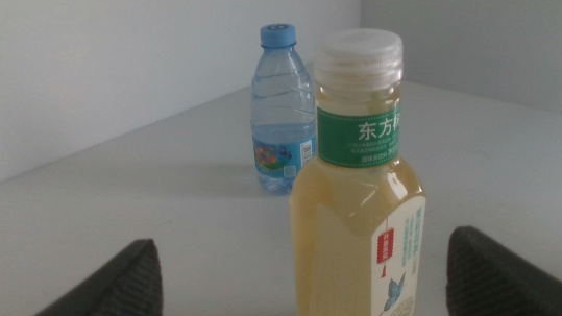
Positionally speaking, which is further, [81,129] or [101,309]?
[81,129]

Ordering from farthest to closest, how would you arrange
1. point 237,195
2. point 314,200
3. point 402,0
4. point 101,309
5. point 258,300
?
point 402,0 > point 237,195 > point 258,300 > point 314,200 > point 101,309

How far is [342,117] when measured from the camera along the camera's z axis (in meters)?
0.21

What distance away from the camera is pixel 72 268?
1.311 ft

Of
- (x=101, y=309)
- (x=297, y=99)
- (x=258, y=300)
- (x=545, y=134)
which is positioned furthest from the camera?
(x=545, y=134)

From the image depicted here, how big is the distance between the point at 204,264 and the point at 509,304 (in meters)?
0.33

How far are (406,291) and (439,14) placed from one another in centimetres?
67.7

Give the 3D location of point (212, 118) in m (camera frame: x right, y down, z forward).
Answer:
(-0.094, -0.054, 0.650)

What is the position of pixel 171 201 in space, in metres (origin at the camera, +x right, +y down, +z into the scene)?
(-0.109, 0.044, 0.477)

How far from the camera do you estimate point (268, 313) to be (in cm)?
34.2

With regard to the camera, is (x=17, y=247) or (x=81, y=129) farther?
(x=81, y=129)

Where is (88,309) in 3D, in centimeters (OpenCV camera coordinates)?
(-3.4, 2.6, 8.4)

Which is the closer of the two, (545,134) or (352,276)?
(352,276)

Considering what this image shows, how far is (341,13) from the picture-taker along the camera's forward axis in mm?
820

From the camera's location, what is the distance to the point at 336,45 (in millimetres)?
201

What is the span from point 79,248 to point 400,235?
30.4 cm

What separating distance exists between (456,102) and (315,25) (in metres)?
0.27

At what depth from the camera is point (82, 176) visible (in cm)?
53.1

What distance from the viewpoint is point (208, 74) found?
67.2cm

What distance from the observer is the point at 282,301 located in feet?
1.15

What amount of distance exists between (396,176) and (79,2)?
17.17 inches

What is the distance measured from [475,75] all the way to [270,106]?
0.53 m

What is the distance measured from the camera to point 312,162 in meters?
0.24
